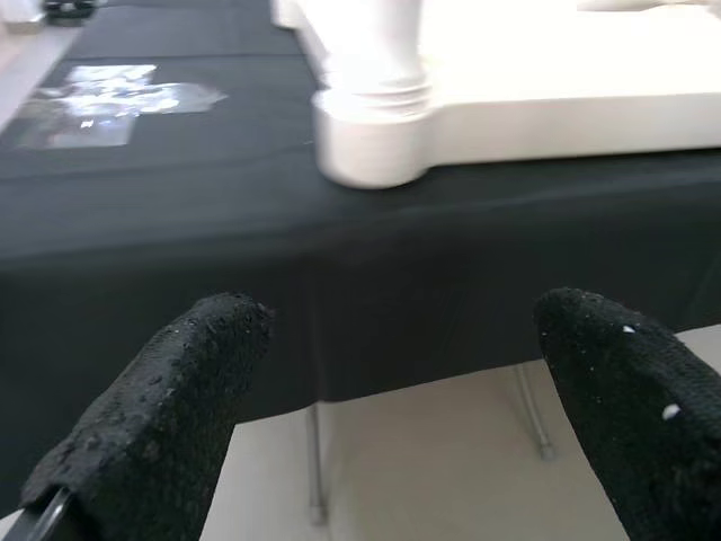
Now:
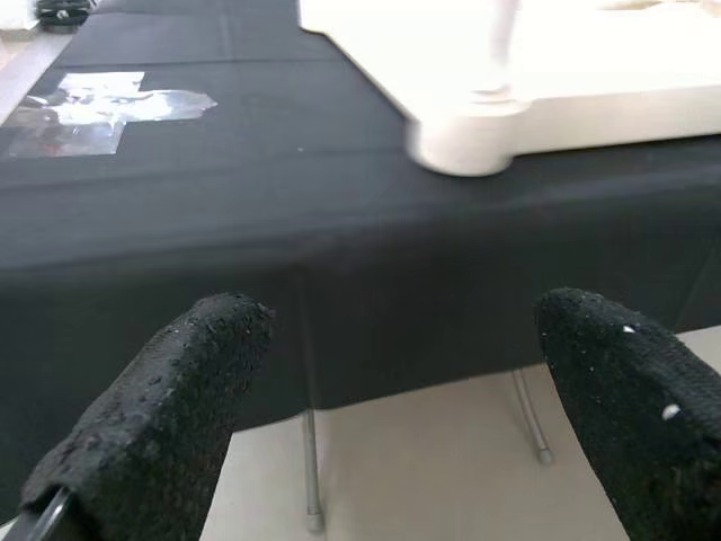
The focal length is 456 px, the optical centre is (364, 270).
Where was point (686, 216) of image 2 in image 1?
[692, 213]
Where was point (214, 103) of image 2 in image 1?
[223, 96]
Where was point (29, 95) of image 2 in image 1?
[38, 87]
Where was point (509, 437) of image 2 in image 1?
[511, 433]
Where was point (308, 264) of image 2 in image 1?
[315, 256]
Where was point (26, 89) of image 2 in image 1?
[35, 81]
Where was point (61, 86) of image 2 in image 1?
[70, 78]
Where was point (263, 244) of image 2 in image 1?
[271, 236]
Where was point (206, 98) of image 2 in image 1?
[215, 91]
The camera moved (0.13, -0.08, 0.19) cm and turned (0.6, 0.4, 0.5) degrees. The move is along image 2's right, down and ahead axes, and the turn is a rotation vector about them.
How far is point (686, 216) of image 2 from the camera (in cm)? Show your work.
Same point in image 1: (692, 213)
Lens distortion: small
Without the rotation = (692, 213) rotated by (-0.6, -0.4, -0.5) degrees = (686, 215)
Disparity in y = 215 − 216 = -1 px, too small to triangulate
Estimated depth ≈ 23.7 cm
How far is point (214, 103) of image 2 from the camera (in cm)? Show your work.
Same point in image 1: (223, 96)
Lens distortion: small
Without the rotation = (223, 96) rotated by (-0.6, -0.4, -0.5) degrees = (219, 102)
Disparity in x = 219 − 214 = 5 px, too small to triangulate
Estimated depth ≈ 29.1 cm
